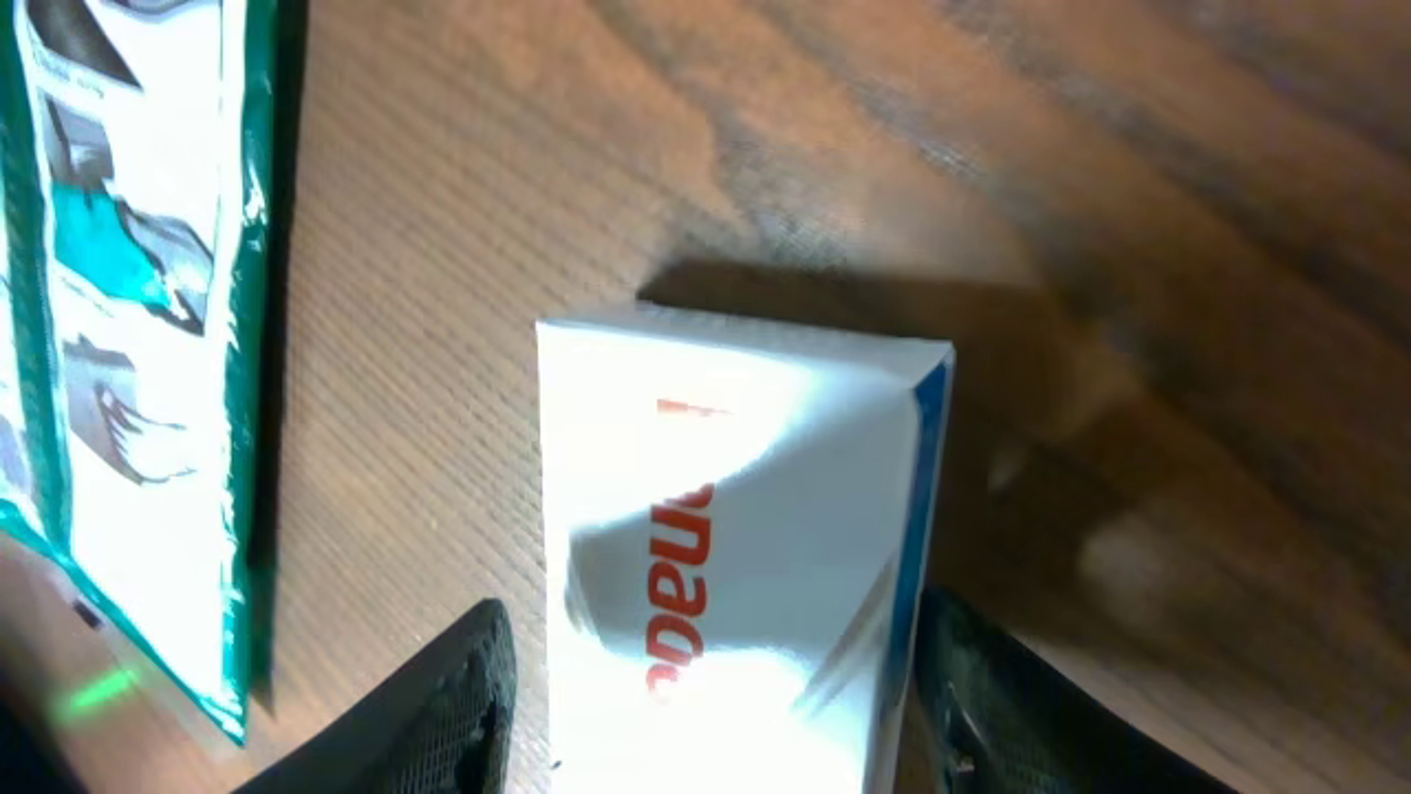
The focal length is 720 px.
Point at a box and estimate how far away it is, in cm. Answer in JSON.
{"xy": [741, 437], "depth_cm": 8.2}
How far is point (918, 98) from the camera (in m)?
0.088
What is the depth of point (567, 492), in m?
0.095
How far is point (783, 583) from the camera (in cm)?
8.4
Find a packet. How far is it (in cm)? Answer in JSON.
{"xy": [139, 76], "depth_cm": 13.8}
